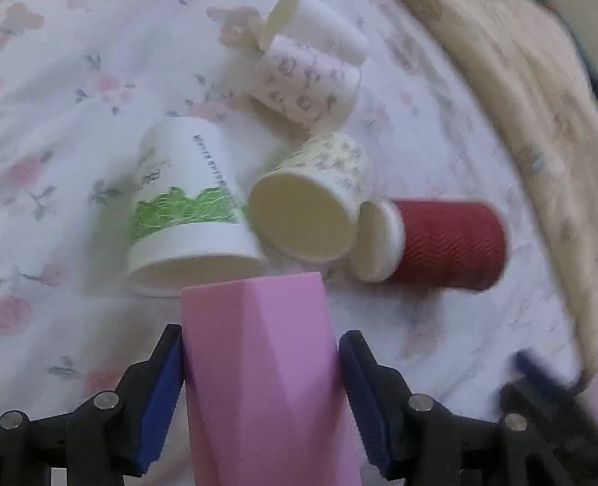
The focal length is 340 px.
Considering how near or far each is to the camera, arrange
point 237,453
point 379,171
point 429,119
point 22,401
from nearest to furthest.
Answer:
1. point 237,453
2. point 22,401
3. point 379,171
4. point 429,119

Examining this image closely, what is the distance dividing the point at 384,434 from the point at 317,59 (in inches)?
9.11

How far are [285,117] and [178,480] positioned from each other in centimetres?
26.8

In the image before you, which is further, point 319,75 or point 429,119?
point 429,119

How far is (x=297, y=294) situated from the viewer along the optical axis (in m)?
0.105

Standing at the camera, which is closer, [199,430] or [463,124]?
[199,430]

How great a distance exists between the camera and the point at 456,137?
394 mm

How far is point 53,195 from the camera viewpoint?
0.504ft

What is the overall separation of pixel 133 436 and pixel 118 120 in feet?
0.652

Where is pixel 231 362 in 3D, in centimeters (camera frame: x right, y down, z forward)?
(-1.9, 3.5, 9.3)

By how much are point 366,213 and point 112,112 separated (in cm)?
19.2

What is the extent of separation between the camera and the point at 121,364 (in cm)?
15.8

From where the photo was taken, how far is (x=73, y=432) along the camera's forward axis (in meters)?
0.056

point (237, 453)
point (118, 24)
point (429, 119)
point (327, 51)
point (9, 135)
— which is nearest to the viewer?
point (237, 453)

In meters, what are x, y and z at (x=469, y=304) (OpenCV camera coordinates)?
(0.184, 0.064, 0.329)

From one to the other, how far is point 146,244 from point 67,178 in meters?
0.083

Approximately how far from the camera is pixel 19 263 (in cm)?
13.1

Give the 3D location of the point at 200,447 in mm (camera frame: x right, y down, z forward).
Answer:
(-32, 71, 99)

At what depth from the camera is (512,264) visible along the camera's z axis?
1.280 ft

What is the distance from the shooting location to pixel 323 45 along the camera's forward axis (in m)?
0.249

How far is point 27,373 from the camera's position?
4.79 inches

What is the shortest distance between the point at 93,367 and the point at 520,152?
1.902ft
